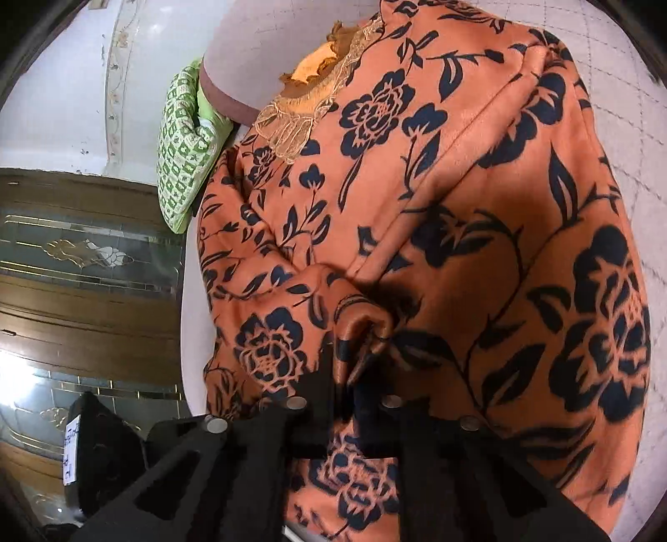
Measured from the camera, the surface at (172, 250) is 1176 millimeters away.
The range from the camera to the surface at (152, 156) is 982 millimeters.
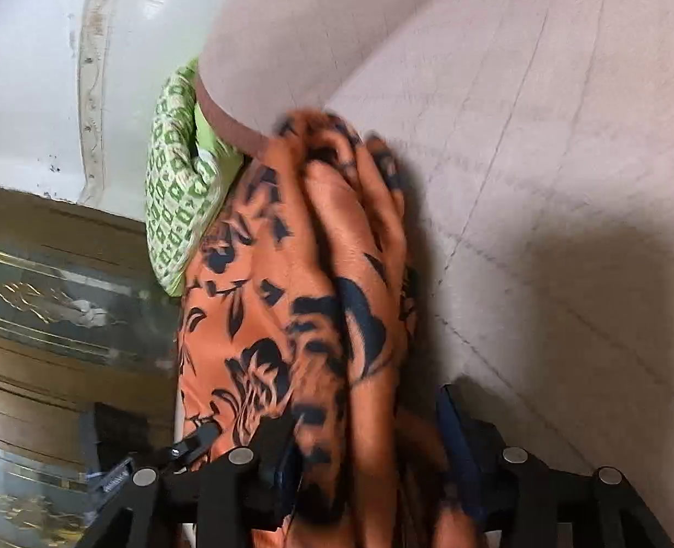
Measured from the camera, the surface at (297, 211) is 142 millimeters away.
The range from the camera to the surface at (555, 344) is 100 millimeters.
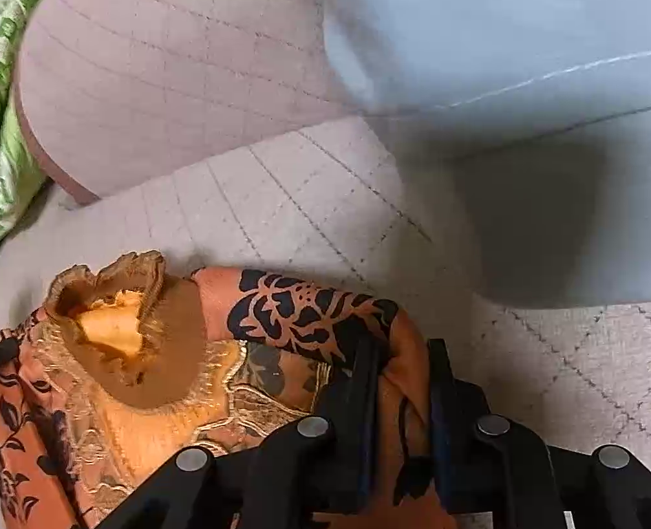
Measured from the camera, the surface at (163, 234) is 300 millimeters away.
The range from the camera to the surface at (207, 251) is 266 millimeters.
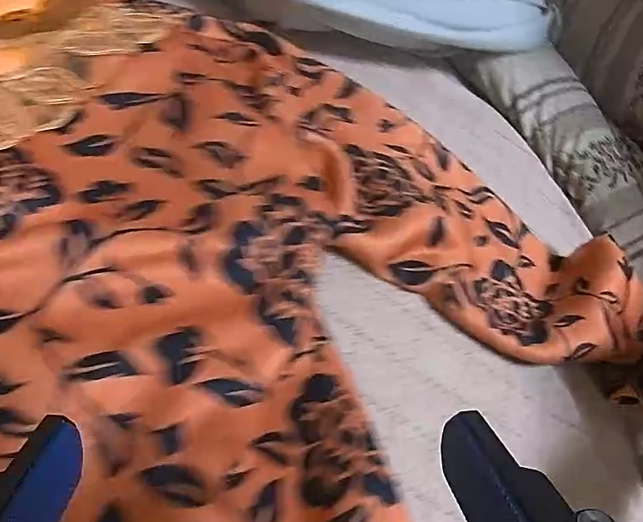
Measured from the camera, the surface at (27, 270) is 185 millimeters away.
The range from the camera to the surface at (261, 246) is 243 millimeters.
